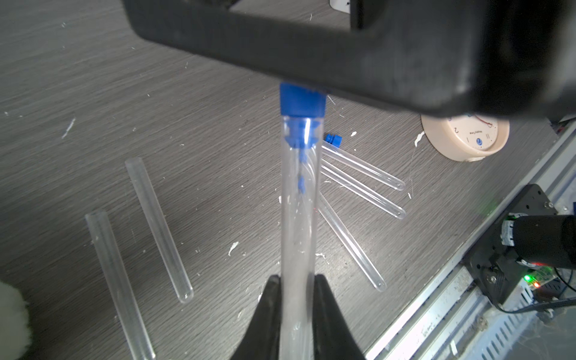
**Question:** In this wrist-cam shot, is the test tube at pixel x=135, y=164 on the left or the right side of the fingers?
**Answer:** left

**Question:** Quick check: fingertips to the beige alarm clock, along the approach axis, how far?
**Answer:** 22.0 centimeters

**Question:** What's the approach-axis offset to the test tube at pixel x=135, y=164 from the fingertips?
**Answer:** 13.9 centimeters

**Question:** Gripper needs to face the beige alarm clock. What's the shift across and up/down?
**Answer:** right by 25.5 centimeters / up by 0.0 centimeters

